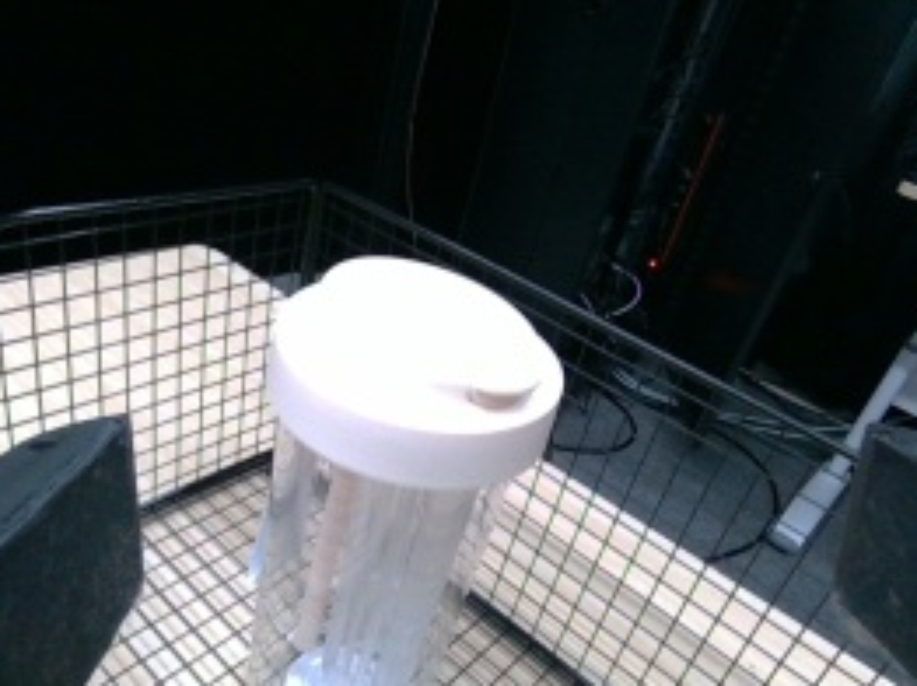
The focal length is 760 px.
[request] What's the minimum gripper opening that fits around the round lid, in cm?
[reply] 7.9 cm.
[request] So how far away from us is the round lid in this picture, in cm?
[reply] 19.2 cm.
